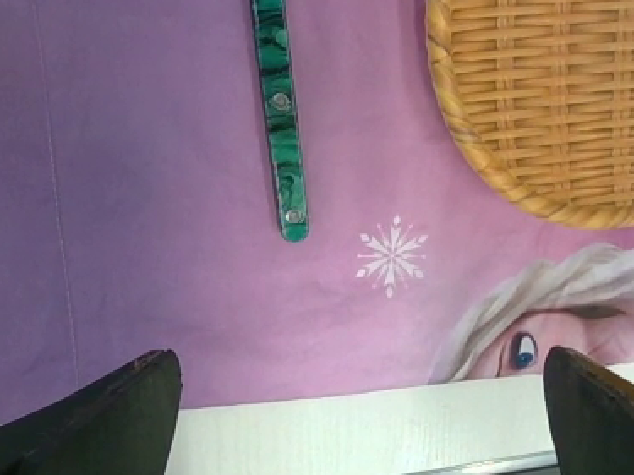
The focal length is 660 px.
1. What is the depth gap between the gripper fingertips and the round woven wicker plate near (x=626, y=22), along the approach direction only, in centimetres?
Roughly 17.4 centimetres ahead of the tips.
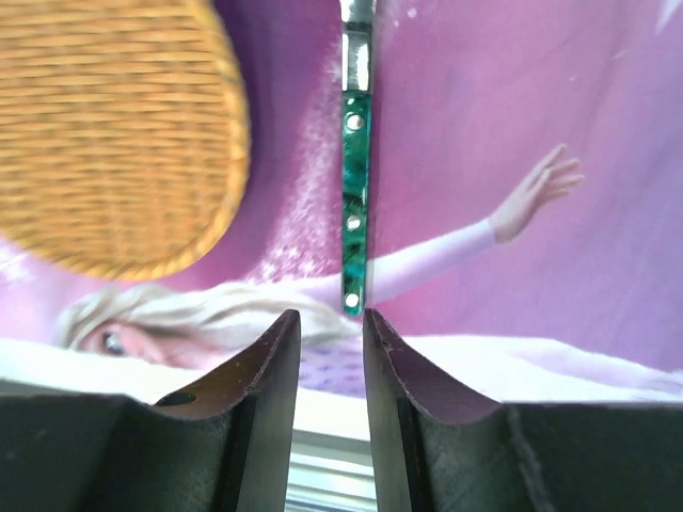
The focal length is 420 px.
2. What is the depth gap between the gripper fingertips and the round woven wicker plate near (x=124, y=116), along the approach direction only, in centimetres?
Roughly 9.0 centimetres ahead of the tips.
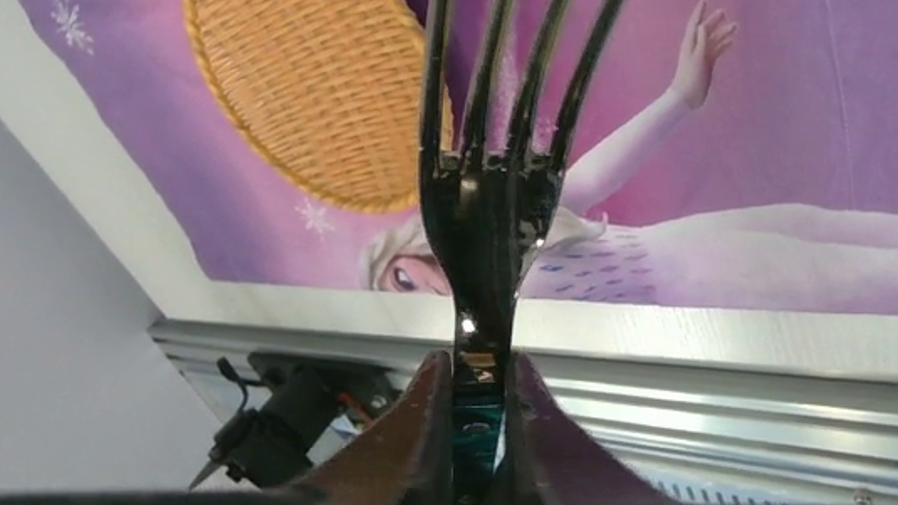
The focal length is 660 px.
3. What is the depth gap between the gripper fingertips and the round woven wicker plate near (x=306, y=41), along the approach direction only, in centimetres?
Roughly 25.1 centimetres ahead of the tips.
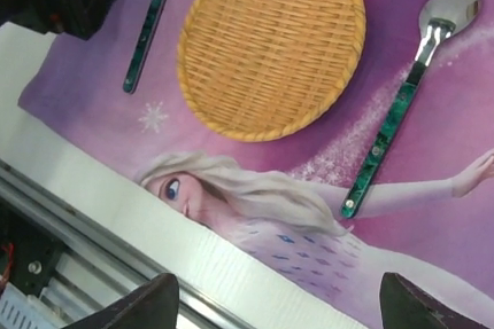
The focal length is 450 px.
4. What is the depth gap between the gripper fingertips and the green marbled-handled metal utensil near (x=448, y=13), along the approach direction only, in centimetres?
Roughly 26.6 centimetres ahead of the tips.
